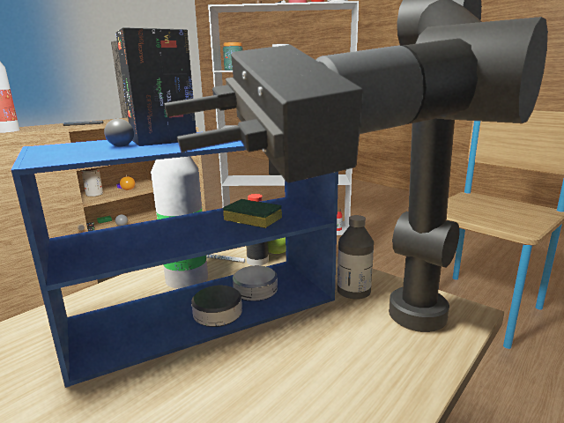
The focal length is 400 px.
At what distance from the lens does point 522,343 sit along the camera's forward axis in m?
1.551

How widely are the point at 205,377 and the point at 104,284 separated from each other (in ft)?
1.228

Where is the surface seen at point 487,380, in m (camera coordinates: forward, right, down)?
(1.370, 0.710, 0.582)

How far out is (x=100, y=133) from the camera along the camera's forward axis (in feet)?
6.187

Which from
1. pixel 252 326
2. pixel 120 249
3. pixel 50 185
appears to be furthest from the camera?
pixel 50 185

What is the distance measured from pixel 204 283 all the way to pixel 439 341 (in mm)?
445

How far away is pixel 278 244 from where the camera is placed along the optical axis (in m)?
0.904

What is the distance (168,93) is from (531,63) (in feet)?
1.501

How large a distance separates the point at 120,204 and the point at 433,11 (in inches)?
74.15

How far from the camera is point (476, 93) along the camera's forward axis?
11.38 inches

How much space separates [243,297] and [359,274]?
0.216 metres

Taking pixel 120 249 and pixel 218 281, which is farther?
pixel 218 281

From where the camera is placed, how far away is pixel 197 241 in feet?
2.040

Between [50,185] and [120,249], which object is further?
[50,185]

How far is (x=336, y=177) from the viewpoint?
664 millimetres

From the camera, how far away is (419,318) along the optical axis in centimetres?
63.8

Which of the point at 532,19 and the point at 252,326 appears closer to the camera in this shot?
the point at 532,19

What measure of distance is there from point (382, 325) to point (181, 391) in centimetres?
33.4

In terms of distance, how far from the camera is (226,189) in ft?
6.613

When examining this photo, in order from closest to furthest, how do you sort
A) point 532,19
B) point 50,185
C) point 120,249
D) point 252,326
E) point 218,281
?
1. point 532,19
2. point 120,249
3. point 252,326
4. point 218,281
5. point 50,185

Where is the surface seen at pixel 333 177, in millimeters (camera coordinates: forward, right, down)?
(666, 86, -57)

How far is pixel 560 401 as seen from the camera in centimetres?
127.7

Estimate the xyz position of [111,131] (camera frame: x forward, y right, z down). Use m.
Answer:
(0.555, -0.238, -0.111)
